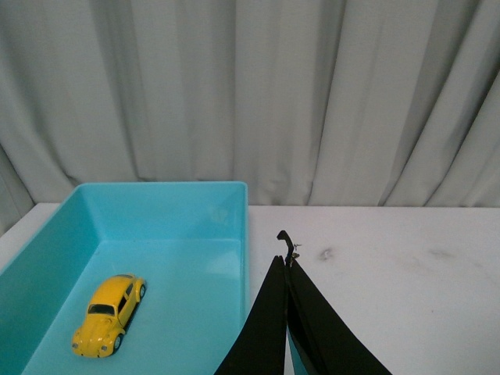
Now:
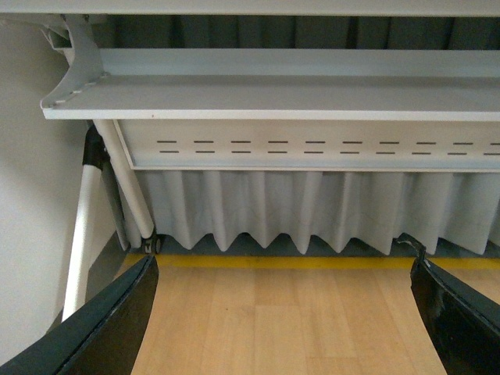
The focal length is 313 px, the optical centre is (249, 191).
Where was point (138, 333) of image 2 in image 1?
on the gripper
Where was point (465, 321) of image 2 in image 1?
on the gripper
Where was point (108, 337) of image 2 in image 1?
on the gripper
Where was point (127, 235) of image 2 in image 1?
hidden
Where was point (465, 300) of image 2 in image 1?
on the gripper
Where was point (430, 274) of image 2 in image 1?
on the gripper
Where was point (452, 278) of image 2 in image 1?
on the gripper
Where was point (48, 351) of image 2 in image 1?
on the gripper
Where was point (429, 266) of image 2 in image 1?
on the gripper
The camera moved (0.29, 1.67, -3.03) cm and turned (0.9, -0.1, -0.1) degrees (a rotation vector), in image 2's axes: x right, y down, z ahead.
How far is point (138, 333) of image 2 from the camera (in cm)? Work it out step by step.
Match in image 1: it moves with the camera, so can't triangulate
Depth by eye ≈ 8.7 cm
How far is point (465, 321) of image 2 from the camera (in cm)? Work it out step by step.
Match in image 1: it moves with the camera, so can't triangulate
Depth by eye ≈ 7.6 cm
